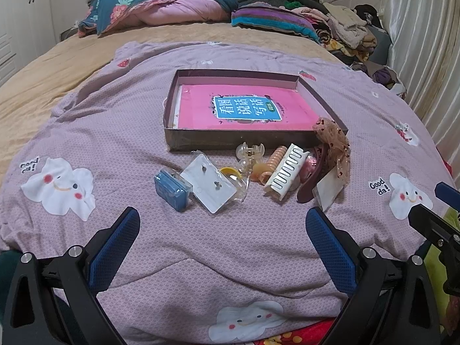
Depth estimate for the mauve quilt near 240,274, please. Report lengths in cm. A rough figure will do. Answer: 17
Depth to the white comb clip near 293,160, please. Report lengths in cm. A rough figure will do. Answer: 24
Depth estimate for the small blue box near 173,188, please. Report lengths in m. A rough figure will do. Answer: 0.22
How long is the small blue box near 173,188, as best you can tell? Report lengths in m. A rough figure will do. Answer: 0.05
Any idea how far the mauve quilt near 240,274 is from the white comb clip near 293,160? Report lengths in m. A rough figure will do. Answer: 0.15
